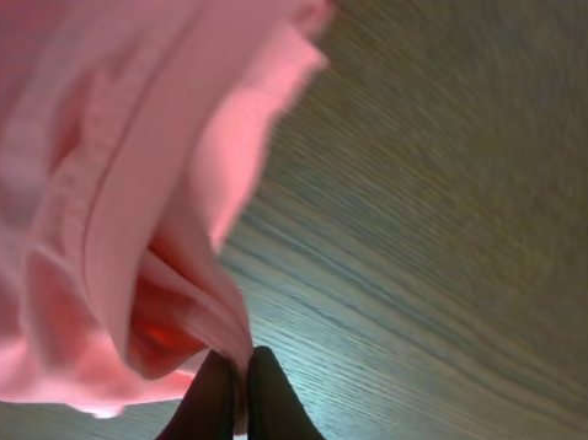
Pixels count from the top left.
[request] Where is the pink cloth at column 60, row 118 left-right relative to the gripper fingers, and how far? Use centimetres. Roughly is fine. Use a full sentence.
[reply] The lateral offset of the pink cloth from the gripper fingertips is 6 centimeters to the left.
[request] Moving forward 4.2 centimeters along where it's aimed, does the hand stay short of the pink cloth? (yes/no)
[reply] Yes.
[request] How much up or down, in end-effector terms, separates the jaws' aim from the pink cloth? Use centimetres. Roughly is fine. Use a full sentence.
[reply] In gripper coordinates, the vertical delta from the gripper's pointing axis to the pink cloth is 5 centimeters up.
